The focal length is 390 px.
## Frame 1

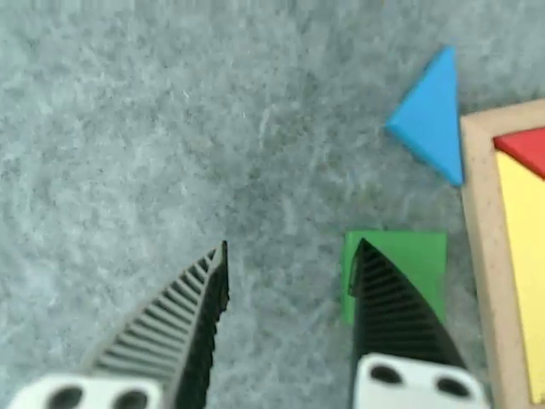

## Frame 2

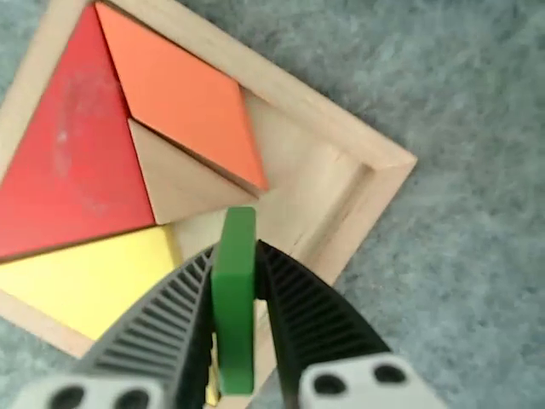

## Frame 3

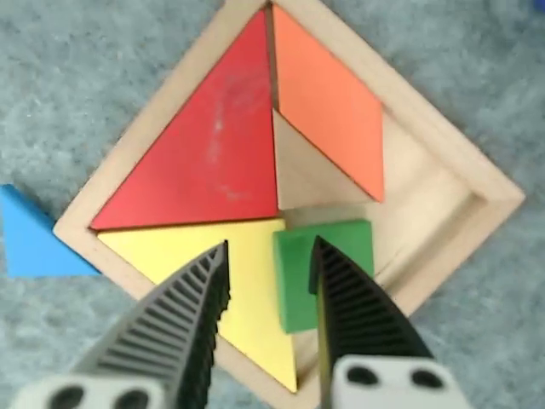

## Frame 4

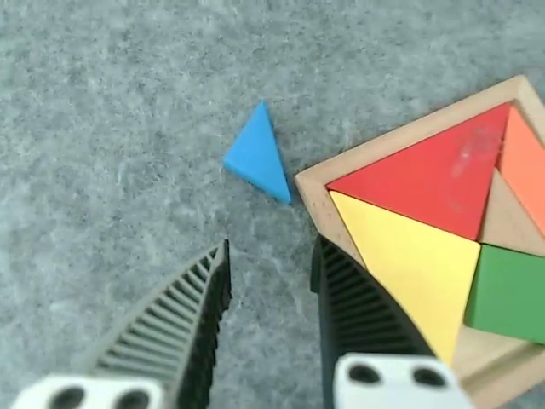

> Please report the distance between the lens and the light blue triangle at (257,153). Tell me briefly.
The depth is 159 millimetres.
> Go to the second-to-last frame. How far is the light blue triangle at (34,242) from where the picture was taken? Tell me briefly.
About 136 millimetres.
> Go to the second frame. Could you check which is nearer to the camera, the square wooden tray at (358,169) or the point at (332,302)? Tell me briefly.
The point at (332,302) is nearer the lens.
